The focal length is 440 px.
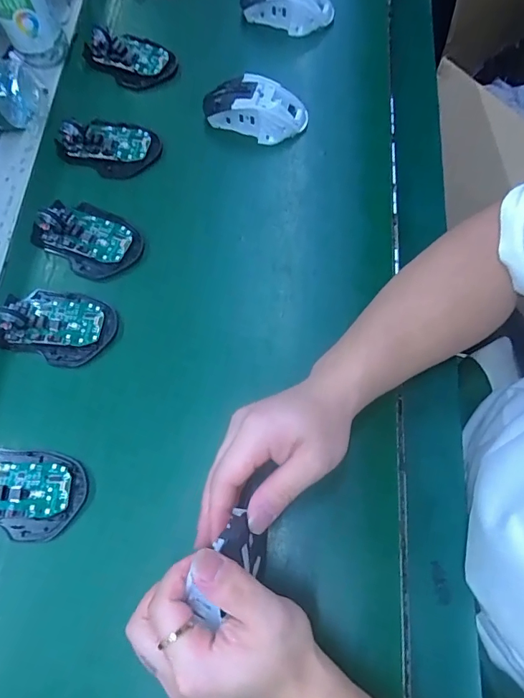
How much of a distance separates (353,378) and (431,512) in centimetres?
14.1

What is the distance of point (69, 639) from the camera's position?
32.7 centimetres

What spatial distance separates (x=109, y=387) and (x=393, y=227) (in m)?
0.328

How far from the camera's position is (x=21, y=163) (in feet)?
1.719

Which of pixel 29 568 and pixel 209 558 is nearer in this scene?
pixel 209 558

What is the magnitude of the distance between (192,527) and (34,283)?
292 millimetres

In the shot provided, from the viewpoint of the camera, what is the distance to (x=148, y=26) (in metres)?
0.604

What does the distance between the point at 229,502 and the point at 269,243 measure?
0.275 m

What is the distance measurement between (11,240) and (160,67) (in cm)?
27.5

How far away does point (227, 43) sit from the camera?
58.0 cm

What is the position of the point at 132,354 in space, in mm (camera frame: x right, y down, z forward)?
(-122, 7, 418)

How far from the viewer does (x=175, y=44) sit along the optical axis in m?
0.572

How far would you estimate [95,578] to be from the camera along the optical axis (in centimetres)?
34.4

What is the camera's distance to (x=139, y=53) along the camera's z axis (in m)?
0.568

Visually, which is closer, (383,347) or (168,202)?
(383,347)

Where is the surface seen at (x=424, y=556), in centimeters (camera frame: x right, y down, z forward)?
(13.1, 16.8, 33.4)

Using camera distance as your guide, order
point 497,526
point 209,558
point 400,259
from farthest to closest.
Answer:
point 400,259
point 497,526
point 209,558

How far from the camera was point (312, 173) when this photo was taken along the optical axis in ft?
1.614

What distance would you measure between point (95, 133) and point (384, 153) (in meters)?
0.324

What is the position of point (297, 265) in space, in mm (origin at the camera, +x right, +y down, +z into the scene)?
(37, -82, 449)

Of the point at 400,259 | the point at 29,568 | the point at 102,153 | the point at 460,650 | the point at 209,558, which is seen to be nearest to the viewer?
the point at 209,558

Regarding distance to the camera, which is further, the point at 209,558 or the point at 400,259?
the point at 400,259

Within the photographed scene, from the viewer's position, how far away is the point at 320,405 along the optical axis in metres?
0.306
